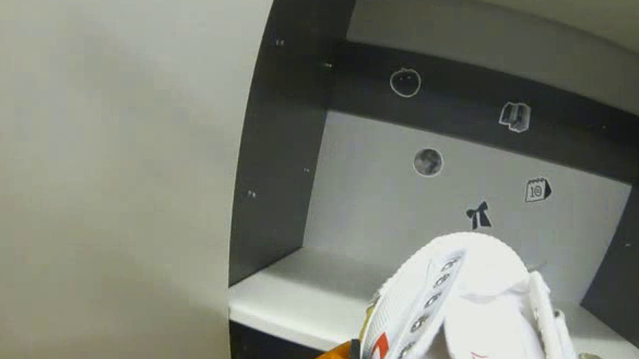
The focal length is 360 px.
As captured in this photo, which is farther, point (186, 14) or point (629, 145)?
point (629, 145)

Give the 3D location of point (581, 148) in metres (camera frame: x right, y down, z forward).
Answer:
(0.372, -0.054, 0.397)

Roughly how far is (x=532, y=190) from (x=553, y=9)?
308 mm

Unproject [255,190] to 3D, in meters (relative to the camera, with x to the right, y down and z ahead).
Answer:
(-0.064, 0.012, 0.340)

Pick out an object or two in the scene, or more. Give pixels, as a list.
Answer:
- white shoe (474,322)

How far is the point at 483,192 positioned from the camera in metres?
0.463

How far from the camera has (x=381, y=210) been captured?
52.1 cm

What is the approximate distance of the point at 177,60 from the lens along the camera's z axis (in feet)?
0.599

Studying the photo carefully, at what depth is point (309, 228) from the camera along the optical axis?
562 mm

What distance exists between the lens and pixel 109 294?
0.171 m

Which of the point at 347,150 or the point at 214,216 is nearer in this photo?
the point at 214,216

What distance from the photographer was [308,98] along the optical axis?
0.415 m

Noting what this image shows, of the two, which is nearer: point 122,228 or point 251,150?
point 122,228

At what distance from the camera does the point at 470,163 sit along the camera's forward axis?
0.460 m

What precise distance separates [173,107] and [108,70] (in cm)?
5.8

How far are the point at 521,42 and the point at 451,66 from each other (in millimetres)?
113

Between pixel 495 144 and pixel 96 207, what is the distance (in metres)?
0.467

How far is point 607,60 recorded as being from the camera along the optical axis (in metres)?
0.350
